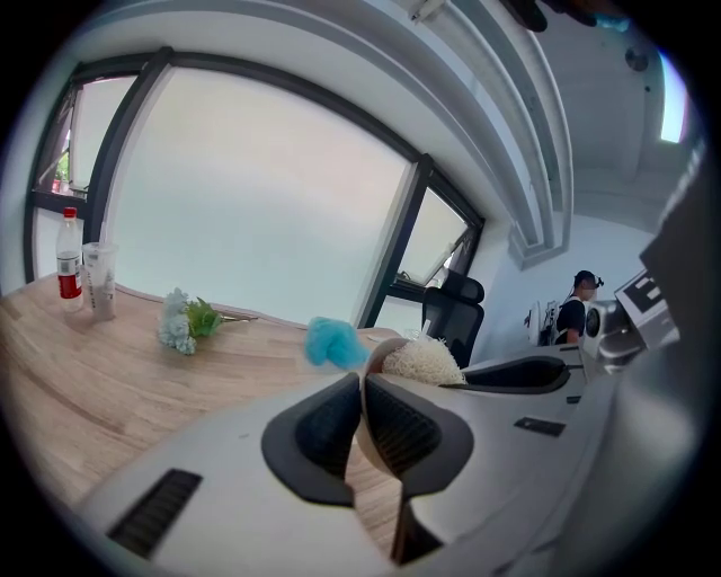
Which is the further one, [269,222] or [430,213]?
[430,213]

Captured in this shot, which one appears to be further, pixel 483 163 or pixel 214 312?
pixel 483 163

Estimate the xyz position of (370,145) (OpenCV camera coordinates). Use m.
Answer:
(0.066, -0.767, 0.793)

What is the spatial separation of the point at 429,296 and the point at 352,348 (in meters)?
0.655

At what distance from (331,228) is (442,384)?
2.808 ft

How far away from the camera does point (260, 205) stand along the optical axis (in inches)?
26.31

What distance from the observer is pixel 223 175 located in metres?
0.548

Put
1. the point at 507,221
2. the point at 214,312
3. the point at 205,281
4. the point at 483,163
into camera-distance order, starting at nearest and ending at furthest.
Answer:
the point at 214,312 → the point at 205,281 → the point at 483,163 → the point at 507,221

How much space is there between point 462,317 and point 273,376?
3.468 ft

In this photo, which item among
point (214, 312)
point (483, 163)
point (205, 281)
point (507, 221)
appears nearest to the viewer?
point (214, 312)

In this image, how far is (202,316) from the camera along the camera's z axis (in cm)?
28.1

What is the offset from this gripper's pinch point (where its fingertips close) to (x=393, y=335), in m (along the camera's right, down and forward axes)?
(0.149, 0.178, 0.610)

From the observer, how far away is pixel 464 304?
0.962m

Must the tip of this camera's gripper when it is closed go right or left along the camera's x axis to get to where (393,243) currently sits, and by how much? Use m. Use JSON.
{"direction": "right", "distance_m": 0.197}

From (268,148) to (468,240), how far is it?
1.654 meters

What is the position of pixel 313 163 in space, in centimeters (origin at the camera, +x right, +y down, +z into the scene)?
(-21.6, -57.9, 71.0)

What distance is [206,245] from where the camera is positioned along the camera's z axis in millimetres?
604

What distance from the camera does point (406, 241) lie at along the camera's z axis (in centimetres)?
96.9

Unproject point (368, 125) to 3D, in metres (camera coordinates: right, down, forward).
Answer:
(0.058, -0.843, 0.710)

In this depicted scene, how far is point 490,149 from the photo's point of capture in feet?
2.413

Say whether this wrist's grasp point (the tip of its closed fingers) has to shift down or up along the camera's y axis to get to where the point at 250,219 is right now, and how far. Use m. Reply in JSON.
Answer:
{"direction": "up", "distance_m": 0.343}

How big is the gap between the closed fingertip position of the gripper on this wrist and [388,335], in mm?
620

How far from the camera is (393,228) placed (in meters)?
0.967

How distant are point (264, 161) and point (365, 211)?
57.1 centimetres

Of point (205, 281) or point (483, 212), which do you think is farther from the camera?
point (483, 212)

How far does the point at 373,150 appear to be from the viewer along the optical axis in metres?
0.809

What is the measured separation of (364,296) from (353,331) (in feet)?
2.022
